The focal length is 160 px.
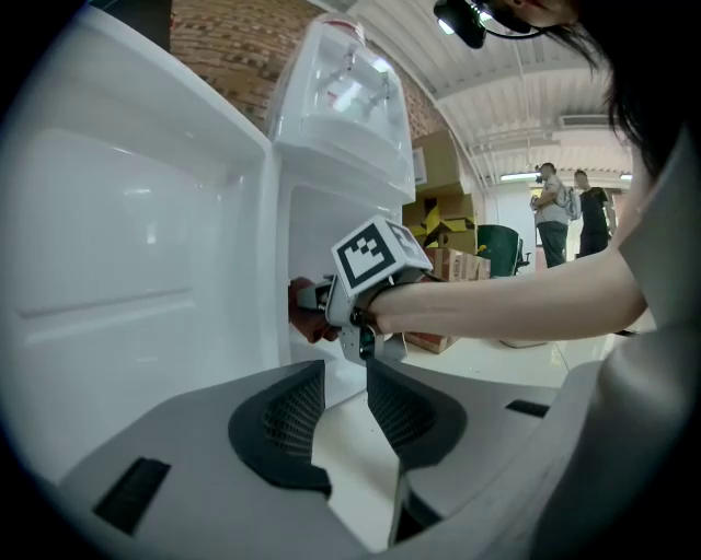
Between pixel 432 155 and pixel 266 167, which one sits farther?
pixel 432 155

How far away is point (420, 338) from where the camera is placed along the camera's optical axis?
0.476 m

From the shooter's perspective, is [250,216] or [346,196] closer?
[250,216]

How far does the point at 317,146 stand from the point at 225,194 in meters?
0.126

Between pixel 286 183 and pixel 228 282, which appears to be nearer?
pixel 228 282

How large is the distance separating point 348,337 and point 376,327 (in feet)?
0.113

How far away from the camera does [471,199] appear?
50.9cm

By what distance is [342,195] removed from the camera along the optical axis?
10.08 inches

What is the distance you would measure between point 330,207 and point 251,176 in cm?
17.0

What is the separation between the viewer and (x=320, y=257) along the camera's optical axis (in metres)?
0.428

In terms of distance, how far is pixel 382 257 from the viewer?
0.145 meters

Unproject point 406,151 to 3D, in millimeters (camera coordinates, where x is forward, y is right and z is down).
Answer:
(312, 128, -295)

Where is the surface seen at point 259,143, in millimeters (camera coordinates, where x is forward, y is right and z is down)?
(131, -96, -143)

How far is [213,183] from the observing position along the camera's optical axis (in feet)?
0.385

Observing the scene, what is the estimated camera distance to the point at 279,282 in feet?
0.657

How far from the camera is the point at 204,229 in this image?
12.0 cm

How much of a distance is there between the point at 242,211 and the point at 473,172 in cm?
482.6
